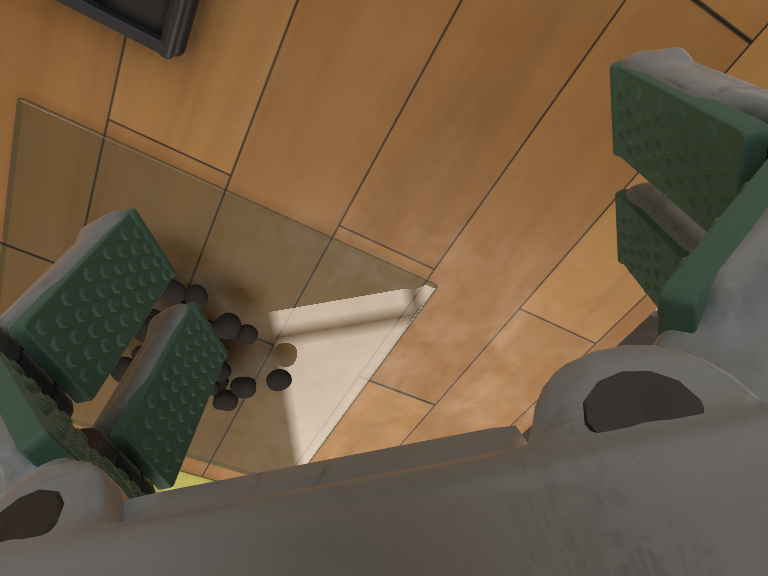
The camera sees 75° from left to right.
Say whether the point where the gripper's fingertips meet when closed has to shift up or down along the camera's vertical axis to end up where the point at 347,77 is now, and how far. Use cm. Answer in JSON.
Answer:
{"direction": "up", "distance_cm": 11.2}

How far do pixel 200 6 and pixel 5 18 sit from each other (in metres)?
0.11

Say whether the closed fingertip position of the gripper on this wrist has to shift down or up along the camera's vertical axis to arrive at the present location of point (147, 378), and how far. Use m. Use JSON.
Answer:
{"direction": "down", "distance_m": 0.035}

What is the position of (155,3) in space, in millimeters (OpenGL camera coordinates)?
(-120, 149, -264)

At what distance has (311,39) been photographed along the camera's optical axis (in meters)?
0.29

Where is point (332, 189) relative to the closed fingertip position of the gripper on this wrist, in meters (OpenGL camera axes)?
(-0.035, 0.053, -0.216)

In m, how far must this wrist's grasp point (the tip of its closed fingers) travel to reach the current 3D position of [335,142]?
0.21

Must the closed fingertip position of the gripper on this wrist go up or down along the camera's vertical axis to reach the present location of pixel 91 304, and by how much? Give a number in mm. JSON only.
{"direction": "down", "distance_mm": 17}

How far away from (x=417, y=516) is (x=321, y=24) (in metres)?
0.30

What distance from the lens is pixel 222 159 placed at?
1.090 feet

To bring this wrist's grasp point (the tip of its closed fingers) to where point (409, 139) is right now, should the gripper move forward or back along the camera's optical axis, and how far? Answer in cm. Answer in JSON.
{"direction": "forward", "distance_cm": 19.6}

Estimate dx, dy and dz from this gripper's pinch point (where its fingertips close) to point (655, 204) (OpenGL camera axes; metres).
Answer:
(0.059, 0.004, 0.018)

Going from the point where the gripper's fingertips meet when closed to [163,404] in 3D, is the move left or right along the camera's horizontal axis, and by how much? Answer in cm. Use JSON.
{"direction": "left", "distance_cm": 5.2}

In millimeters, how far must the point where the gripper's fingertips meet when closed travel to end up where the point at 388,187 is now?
222

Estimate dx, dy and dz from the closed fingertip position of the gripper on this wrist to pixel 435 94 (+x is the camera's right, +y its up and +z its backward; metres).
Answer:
(0.031, 0.104, -0.180)

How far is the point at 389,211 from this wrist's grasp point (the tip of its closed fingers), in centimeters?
23.0

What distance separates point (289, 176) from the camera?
33.9 centimetres

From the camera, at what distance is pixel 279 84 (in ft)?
1.00

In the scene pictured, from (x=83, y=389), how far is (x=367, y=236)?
279mm

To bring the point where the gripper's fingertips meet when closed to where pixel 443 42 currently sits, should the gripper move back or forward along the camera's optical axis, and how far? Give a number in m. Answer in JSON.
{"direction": "forward", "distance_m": 0.163}
